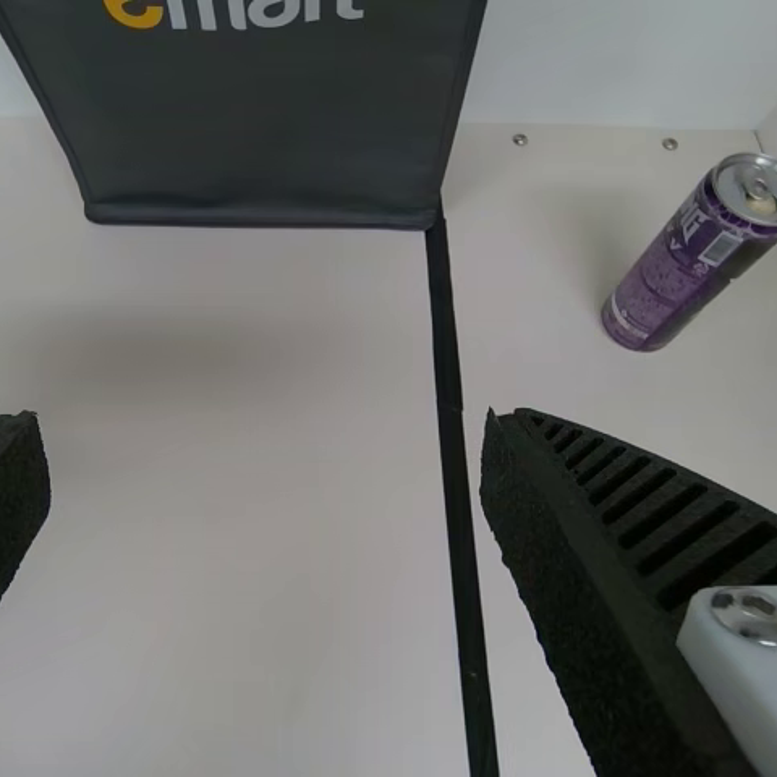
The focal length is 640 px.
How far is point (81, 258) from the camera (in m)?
0.53
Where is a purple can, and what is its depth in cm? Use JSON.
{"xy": [701, 253], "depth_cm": 39.2}
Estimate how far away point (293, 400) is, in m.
0.47
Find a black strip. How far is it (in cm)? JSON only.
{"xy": [450, 421], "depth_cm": 46.7}
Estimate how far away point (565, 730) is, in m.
0.38
